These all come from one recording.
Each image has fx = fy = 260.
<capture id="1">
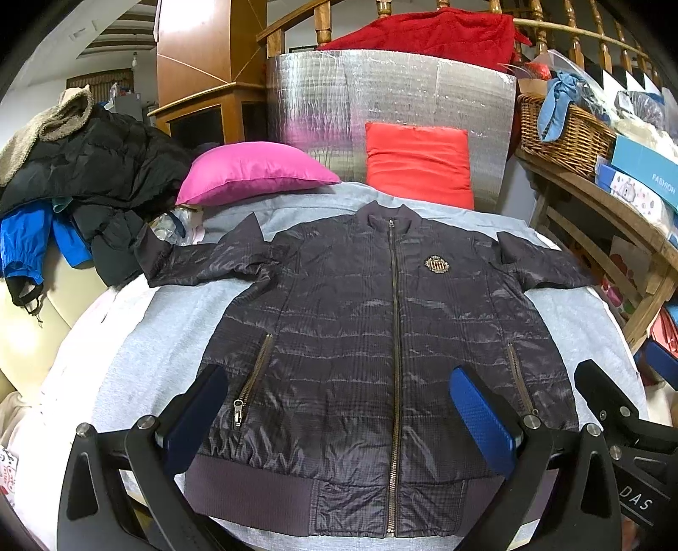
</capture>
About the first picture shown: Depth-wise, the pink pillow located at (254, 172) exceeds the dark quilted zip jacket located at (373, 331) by 6.9 inches.
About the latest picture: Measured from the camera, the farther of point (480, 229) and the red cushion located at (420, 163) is the red cushion located at (420, 163).
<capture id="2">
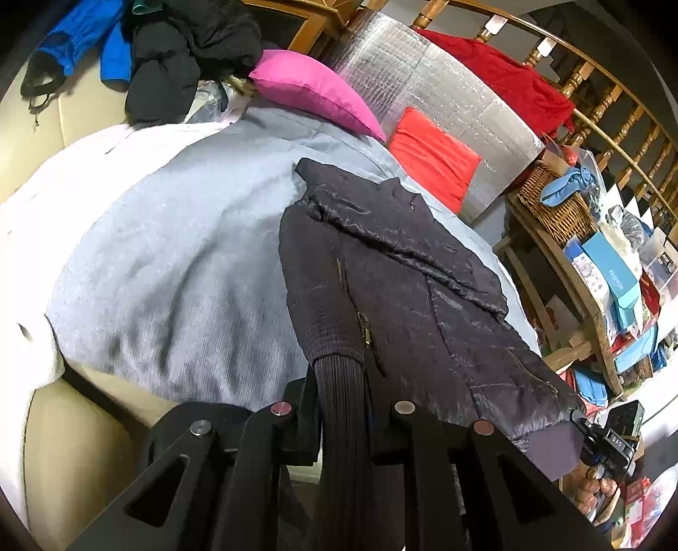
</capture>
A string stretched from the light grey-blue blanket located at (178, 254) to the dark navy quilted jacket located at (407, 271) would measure 11.6 inches.
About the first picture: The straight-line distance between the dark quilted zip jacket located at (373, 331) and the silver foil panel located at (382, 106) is 37.8 inches.
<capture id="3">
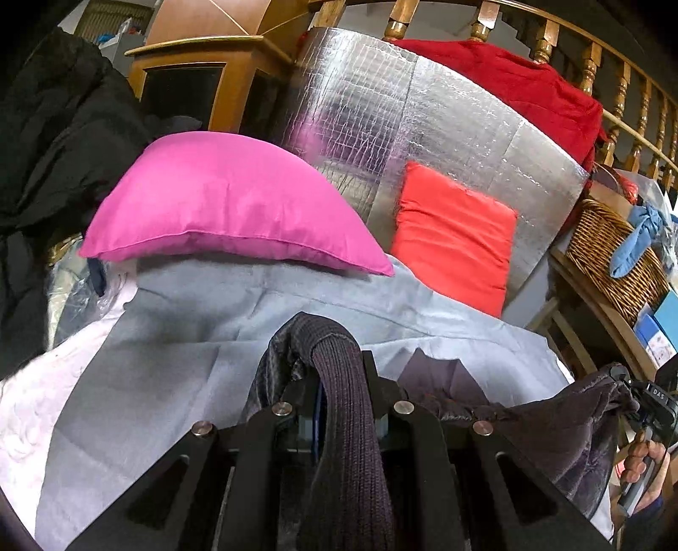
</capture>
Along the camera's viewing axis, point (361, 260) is 12.9 inches out.
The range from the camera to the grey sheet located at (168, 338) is 10.0 inches.
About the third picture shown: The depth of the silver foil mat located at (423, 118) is 22.4 inches.
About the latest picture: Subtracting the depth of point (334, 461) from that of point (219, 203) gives 6.3 inches.
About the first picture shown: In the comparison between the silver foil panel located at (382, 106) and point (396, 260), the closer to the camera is point (396, 260).
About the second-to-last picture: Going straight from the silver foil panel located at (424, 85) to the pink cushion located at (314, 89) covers 25.2 inches.
